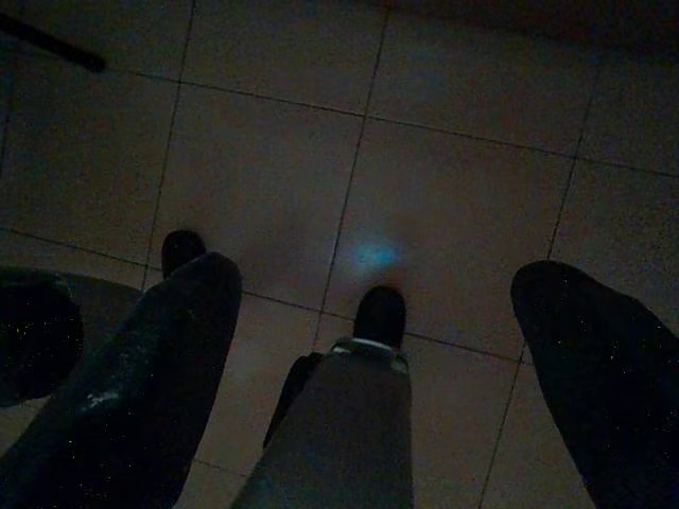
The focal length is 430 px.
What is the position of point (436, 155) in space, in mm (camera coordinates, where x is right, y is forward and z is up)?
(144, 611, 132)

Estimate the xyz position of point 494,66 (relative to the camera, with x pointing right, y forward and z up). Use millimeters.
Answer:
(220, 587, 251)

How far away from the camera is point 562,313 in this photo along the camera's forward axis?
0.080m

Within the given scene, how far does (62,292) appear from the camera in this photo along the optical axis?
346 millimetres

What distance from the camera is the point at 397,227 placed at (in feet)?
2.050

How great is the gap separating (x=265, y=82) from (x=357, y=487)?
0.602m

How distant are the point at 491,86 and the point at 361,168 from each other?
0.698 ft

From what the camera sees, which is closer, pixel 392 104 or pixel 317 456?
pixel 317 456

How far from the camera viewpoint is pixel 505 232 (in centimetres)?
60.1

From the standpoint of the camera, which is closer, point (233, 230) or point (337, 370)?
point (337, 370)

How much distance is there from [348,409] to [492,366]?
1.505 ft

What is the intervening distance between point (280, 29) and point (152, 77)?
0.772 feet

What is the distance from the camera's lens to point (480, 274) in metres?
0.604

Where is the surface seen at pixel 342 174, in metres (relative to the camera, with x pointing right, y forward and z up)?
(0.009, 0.640, 0.110)

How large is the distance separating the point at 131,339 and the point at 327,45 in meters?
0.644

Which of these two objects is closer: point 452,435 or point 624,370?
point 624,370

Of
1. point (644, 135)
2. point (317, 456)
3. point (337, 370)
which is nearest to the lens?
point (317, 456)

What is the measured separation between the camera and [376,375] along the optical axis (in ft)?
0.853

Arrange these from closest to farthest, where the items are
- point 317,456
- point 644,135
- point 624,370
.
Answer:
point 624,370, point 317,456, point 644,135

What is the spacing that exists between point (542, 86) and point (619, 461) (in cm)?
62.1

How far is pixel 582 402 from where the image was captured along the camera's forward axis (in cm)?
7.3

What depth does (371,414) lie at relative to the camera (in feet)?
0.681

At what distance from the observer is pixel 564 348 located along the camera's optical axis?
0.079 m
